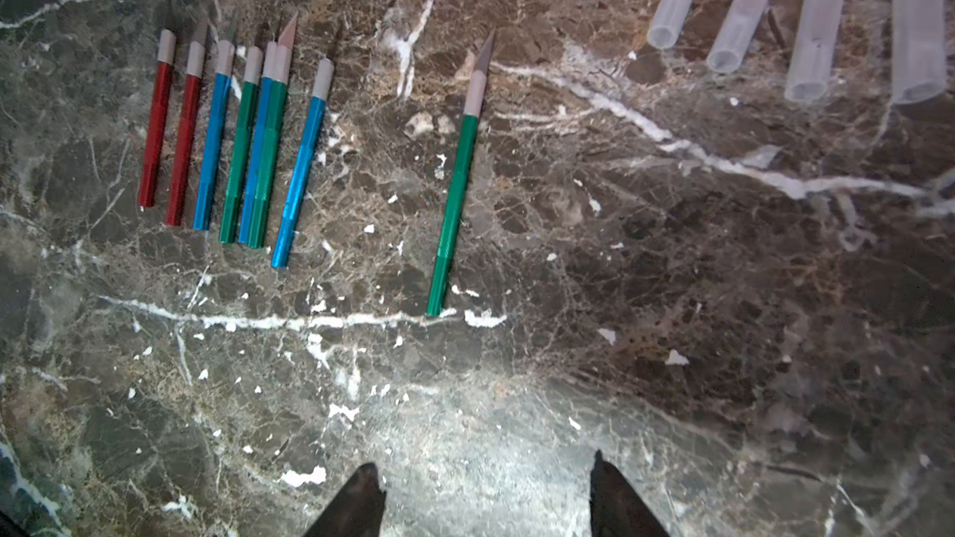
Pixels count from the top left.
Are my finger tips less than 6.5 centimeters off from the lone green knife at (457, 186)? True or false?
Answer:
false
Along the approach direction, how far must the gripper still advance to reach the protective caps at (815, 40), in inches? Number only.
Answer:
3.8
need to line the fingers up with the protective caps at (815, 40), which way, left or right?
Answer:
right
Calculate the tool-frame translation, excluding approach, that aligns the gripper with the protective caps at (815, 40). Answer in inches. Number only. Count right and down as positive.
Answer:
[4.9, -3.9]
